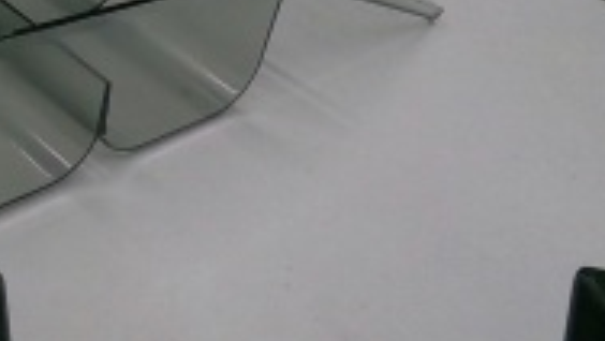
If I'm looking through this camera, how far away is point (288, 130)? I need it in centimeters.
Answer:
21.3 cm
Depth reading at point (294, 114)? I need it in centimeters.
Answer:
22.1 cm
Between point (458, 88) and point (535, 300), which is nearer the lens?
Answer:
Point (535, 300)
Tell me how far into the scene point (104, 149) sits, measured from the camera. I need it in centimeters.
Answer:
18.0 cm
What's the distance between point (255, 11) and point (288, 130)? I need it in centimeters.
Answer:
3.9 cm
